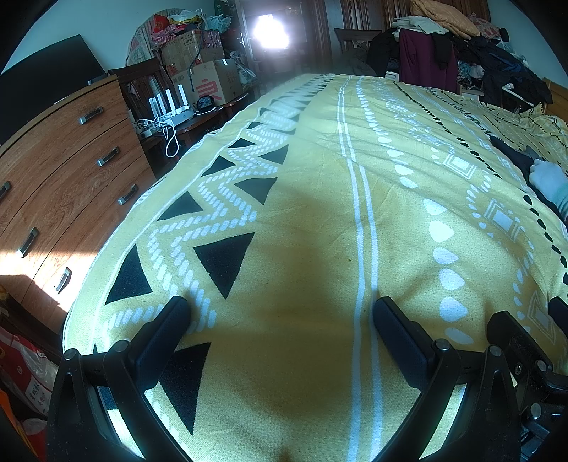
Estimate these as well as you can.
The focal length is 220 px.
| nearer the camera, point <328, 69> or point <319, 146> | Point <319, 146>. |
| point <381, 95> depth | 45.6cm. |
| point <258, 385> distance to camera | 7.1cm. |
| 3D dist point <176, 91> to point <213, 106> | 27.5cm. |
| est. distance point <381, 95> to point <258, 385> | 65.1cm. |
| point-to-point distance point <319, 146>–point <306, 121> | 9.9cm. |
| point <306, 121> observed depth | 27.6cm. |
| point <176, 91> range from camera | 98.8cm. |
